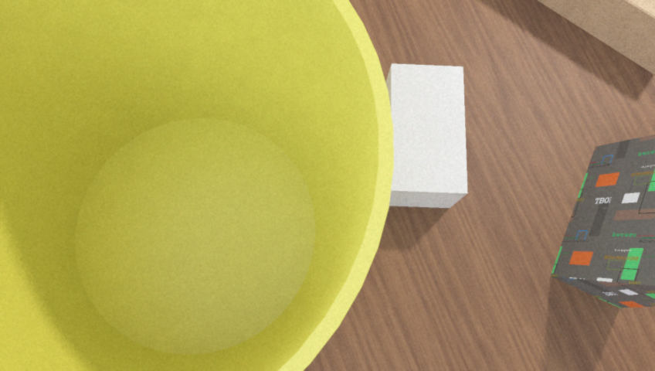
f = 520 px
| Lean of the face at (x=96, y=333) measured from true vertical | 16° |
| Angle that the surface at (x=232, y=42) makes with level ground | 85° |
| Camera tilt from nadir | 15° |
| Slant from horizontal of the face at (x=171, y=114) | 74° |
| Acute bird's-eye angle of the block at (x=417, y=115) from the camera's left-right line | 88° |
